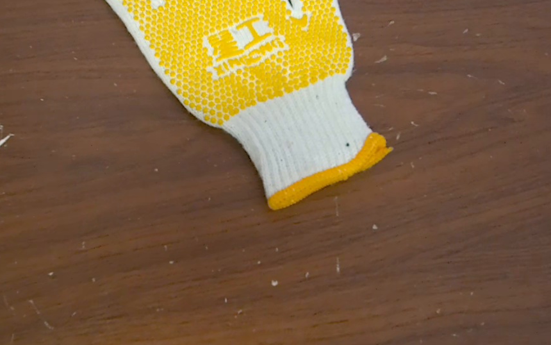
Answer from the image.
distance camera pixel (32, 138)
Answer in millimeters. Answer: 219 mm
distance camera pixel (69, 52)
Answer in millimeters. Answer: 240 mm
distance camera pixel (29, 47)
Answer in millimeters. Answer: 235 mm
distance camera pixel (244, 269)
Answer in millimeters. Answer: 224 mm
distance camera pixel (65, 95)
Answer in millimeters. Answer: 231 mm
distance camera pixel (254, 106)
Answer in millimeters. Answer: 248 mm
